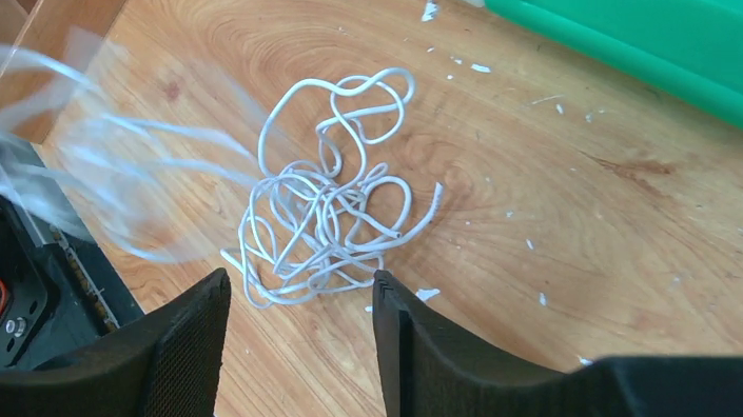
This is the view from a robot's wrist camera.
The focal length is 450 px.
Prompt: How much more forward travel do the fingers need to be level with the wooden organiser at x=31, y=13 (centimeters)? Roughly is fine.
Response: The wooden organiser at x=31, y=13 is 26 centimeters ahead.

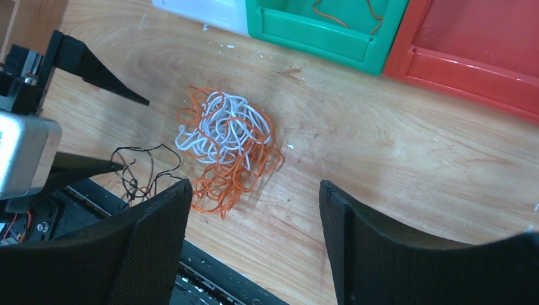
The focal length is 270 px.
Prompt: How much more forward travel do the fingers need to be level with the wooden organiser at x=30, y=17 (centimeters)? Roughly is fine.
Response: The wooden organiser at x=30, y=17 is 28 centimeters ahead.

